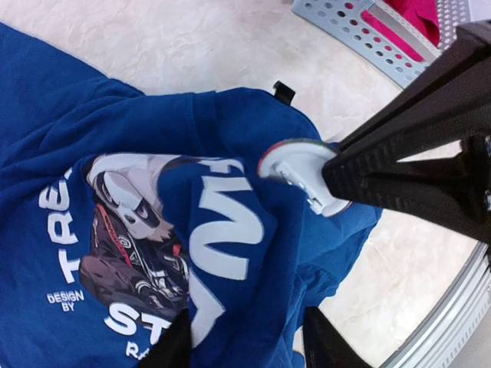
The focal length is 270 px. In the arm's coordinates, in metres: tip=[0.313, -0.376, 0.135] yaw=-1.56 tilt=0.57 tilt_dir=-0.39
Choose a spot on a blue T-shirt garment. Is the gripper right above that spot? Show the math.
Blue T-shirt garment: pixel (130, 195)
Where the gripper would land: (245, 319)
Error right in the picture ≈ -0.050 m
Error up in the picture ≈ 0.048 m
Picture right, in the arm's axes = (cos(yaw), sin(yaw)) = (cos(-1.56), sin(-1.56)) = (0.011, -1.000)
Picture up, in the arm's axes = (-sin(yaw), cos(yaw)) = (1.000, 0.011)
Move = error right × picture right + error up × picture up = -0.050 × (0.011, -1.000) + 0.048 × (1.000, 0.011) = (0.047, 0.051) m
New position = tip + move = (0.313, -0.376) + (0.047, 0.051) = (0.360, -0.325) m
Distance to move = √(0.047² + 0.051²) = 0.069 m
Lined up (within 0.02 m)? 0.069 ≥ 0.02, so no
